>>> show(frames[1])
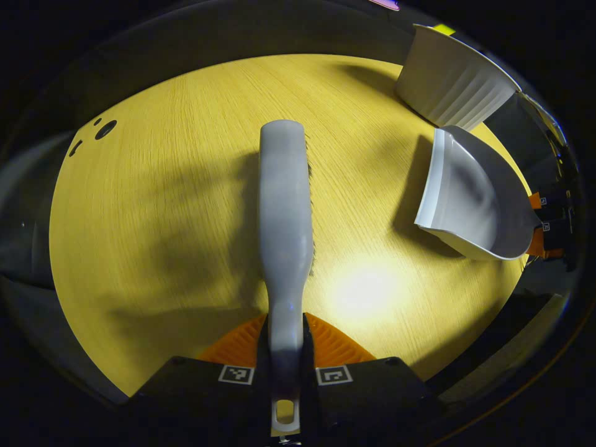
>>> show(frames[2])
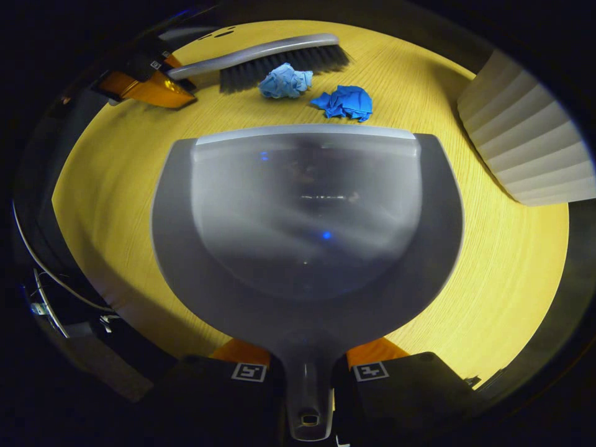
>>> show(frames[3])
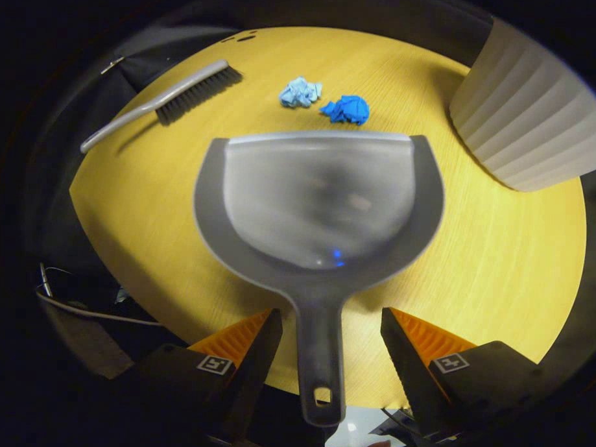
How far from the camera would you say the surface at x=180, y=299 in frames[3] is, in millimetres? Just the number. 186
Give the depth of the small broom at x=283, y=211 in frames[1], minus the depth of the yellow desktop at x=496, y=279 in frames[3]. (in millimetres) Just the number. -28
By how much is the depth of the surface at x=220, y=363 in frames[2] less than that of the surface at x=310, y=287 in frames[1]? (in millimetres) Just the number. 88
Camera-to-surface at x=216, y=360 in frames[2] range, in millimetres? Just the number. 64
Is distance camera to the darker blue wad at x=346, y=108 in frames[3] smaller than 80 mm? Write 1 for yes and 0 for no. 0
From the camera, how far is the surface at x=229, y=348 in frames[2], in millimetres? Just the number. 81
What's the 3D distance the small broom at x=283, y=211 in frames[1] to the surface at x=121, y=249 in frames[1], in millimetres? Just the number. 166
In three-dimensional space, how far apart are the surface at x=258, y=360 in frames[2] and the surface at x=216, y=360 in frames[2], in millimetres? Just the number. 21
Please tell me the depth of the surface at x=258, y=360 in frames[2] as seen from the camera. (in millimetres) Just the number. 73
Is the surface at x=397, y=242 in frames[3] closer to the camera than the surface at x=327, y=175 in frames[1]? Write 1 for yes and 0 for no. 1
